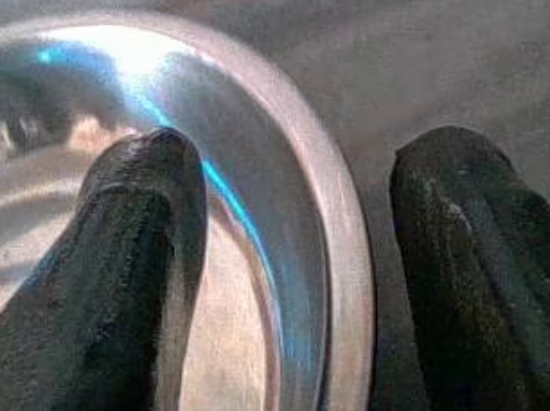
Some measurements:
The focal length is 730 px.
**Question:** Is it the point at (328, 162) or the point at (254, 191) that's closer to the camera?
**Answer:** The point at (328, 162)

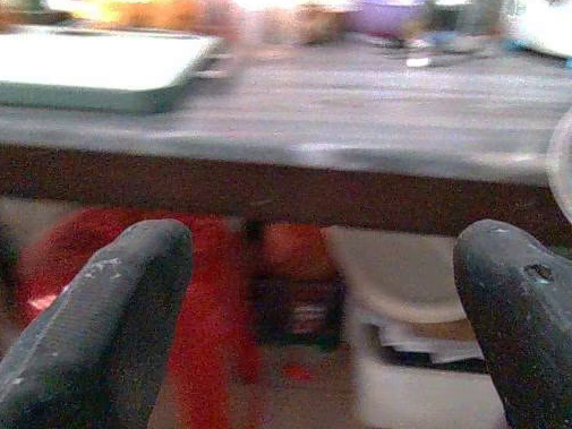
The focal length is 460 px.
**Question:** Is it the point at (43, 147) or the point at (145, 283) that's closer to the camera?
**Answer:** The point at (145, 283)

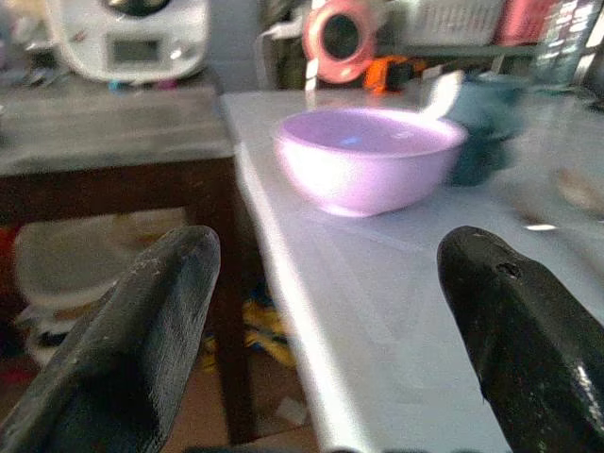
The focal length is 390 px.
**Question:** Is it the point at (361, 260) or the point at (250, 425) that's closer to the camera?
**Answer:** The point at (361, 260)

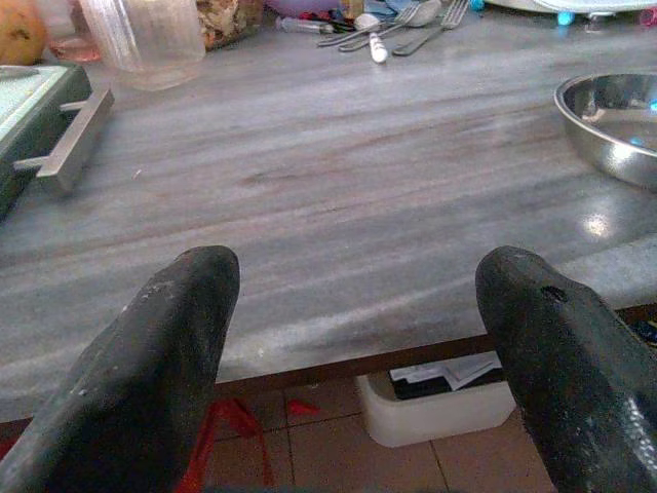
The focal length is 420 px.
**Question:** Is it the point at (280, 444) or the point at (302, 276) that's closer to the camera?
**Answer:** The point at (302, 276)

